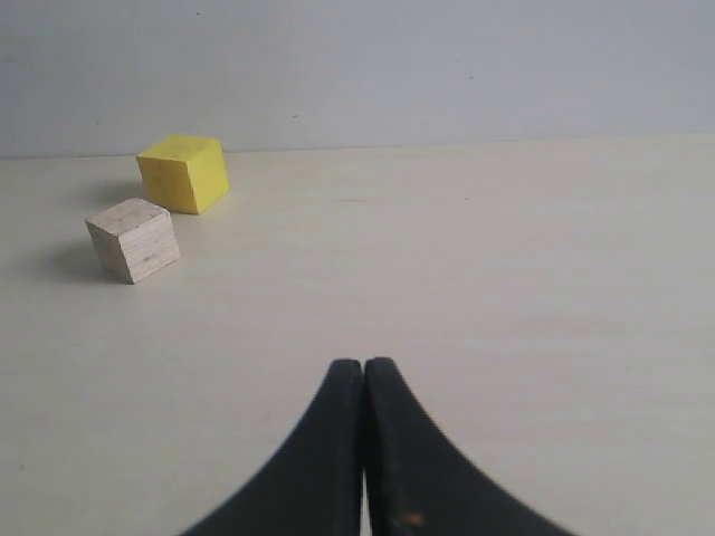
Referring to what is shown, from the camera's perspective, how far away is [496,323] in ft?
1.33

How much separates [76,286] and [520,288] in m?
0.37

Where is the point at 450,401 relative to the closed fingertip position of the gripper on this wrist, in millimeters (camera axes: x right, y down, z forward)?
(58, 64, 226)

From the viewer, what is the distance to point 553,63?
62.1cm

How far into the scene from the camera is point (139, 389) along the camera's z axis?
14.63 inches

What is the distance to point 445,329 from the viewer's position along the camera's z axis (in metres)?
0.40

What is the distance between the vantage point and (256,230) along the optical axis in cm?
53.7

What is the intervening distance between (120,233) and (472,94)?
41.7cm

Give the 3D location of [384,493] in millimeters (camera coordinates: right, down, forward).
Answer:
(4, 32, 72)

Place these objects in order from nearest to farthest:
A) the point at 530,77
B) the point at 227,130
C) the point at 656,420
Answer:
the point at 656,420 < the point at 530,77 < the point at 227,130

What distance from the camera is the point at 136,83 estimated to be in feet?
2.18

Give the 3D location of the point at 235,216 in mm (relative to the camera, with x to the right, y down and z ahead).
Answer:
(-123, -31, 563)

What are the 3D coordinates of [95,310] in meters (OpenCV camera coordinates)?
(-0.209, 0.052, 0.446)

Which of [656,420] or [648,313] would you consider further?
[648,313]

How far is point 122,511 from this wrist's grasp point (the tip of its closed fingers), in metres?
0.24

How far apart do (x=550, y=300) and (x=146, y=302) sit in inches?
12.62

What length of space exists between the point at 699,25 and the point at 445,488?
68.1cm

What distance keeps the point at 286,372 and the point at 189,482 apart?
9.2 cm

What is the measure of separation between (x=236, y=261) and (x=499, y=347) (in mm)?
241

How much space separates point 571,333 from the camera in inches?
15.39

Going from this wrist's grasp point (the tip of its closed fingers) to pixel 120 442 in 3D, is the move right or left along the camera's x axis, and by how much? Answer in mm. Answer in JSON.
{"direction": "left", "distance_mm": 144}

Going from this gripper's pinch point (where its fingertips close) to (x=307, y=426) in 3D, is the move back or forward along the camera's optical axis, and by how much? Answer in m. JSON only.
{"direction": "back", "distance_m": 0.032}

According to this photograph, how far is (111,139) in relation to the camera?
708mm

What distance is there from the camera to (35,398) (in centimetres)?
37.2

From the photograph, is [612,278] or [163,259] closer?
[612,278]

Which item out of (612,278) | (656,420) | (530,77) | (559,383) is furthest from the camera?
(530,77)

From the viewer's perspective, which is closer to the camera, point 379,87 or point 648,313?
point 648,313
